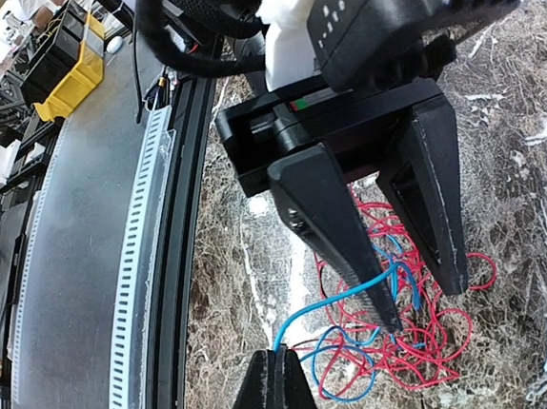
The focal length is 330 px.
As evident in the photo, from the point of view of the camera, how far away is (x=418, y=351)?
21.3 cm

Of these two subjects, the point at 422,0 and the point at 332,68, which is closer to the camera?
the point at 422,0

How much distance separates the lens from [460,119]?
10.18 inches

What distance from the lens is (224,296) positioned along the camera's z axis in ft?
1.014

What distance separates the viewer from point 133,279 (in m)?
0.371

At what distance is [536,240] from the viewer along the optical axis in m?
0.196

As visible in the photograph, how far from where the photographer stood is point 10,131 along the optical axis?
261.1 cm

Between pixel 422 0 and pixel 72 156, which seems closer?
pixel 422 0

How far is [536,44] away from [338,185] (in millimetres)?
328

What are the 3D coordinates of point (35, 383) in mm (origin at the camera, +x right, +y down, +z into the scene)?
(-418, 319, 410)

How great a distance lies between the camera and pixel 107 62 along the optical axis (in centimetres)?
68.8

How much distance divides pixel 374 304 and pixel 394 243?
14.6 centimetres

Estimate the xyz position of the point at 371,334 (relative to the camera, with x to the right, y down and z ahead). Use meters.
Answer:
(0.077, 0.102, 0.236)

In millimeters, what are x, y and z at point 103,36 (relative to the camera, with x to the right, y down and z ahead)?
(-499, -490, 781)

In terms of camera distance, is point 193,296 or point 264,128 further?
point 193,296

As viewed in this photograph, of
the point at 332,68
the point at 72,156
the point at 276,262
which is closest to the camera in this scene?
the point at 332,68

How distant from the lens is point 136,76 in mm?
549

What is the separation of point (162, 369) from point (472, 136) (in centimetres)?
38.6

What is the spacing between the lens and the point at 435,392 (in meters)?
0.196

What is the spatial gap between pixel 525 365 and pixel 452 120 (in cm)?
19.8

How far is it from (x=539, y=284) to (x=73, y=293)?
56.5 cm

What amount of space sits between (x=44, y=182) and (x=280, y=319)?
2.130 ft

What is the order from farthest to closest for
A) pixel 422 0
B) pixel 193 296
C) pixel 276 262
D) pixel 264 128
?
pixel 193 296, pixel 276 262, pixel 264 128, pixel 422 0
